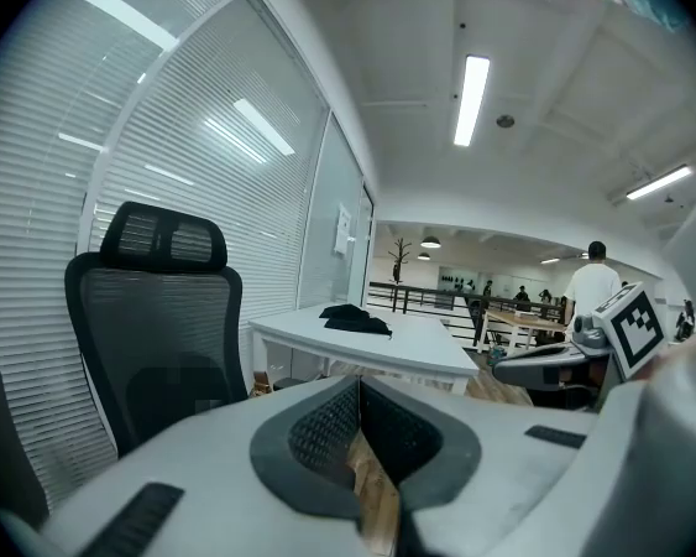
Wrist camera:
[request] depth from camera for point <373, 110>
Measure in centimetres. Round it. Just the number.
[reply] 211
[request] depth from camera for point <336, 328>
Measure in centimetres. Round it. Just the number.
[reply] 93
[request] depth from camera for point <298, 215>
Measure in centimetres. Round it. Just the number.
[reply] 118
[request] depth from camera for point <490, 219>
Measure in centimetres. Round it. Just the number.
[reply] 284
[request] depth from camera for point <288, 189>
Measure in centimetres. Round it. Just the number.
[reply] 104
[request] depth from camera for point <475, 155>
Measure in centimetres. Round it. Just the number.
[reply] 259
